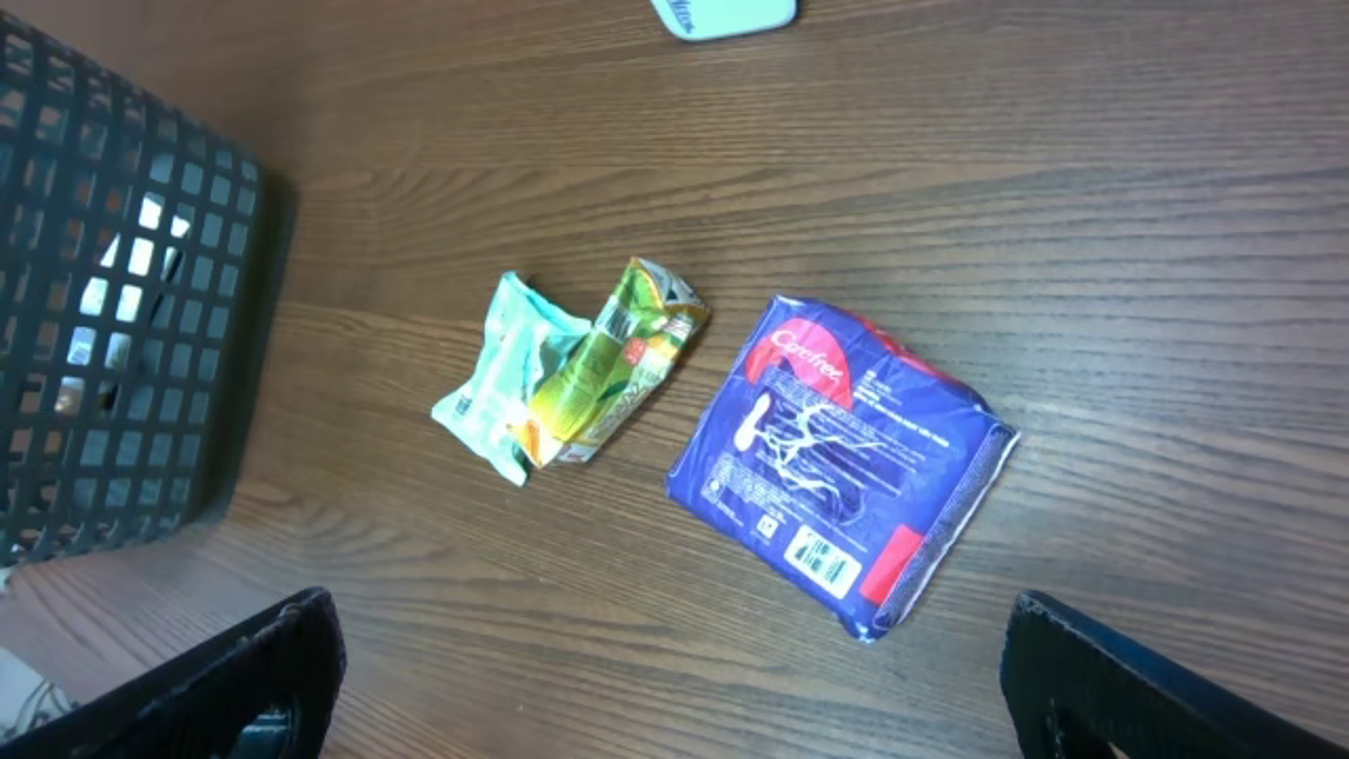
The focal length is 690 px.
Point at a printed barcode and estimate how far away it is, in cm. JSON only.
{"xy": [827, 566], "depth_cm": 31.4}
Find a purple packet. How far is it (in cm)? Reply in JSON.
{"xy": [839, 462], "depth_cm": 31.7}
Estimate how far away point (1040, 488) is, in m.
0.329
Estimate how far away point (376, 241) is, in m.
0.576
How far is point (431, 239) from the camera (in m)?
0.546
